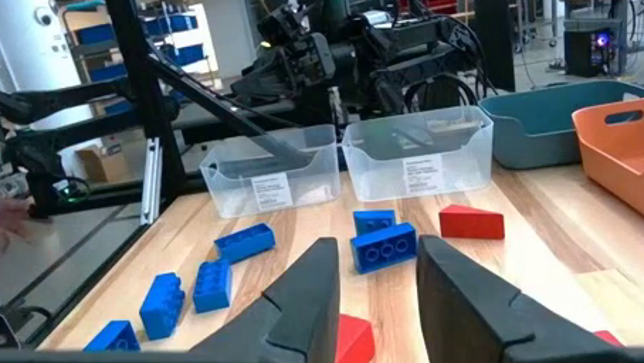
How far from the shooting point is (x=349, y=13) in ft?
2.209

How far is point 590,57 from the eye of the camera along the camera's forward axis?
13.517ft

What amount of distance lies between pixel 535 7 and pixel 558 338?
16.844 ft

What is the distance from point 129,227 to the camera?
0.762 meters

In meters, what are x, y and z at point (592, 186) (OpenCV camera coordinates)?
(0.320, 0.006, 0.538)

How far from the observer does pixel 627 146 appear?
0.572 m

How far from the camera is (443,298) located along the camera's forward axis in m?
0.082

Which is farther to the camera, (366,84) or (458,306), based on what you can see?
(366,84)

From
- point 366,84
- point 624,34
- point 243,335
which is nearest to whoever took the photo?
point 243,335

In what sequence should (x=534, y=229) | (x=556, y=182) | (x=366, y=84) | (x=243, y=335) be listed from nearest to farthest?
(x=243, y=335)
(x=534, y=229)
(x=556, y=182)
(x=366, y=84)

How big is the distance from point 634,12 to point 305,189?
488.8 cm

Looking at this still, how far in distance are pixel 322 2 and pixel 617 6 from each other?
4402 millimetres

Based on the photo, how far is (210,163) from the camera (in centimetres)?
70.8

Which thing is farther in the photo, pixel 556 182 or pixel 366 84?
pixel 366 84

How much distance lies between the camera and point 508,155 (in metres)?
0.623

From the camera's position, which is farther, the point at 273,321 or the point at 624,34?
the point at 624,34

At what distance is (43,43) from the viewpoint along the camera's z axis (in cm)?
326.4

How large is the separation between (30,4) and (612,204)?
3.765 meters

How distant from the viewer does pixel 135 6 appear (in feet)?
2.346

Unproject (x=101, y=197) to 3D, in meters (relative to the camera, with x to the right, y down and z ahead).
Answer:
(-0.393, 0.029, 0.829)

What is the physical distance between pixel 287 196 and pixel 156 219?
22.1 centimetres

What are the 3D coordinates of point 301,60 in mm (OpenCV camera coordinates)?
(-27, -158, 605)

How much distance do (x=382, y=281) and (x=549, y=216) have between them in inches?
8.02
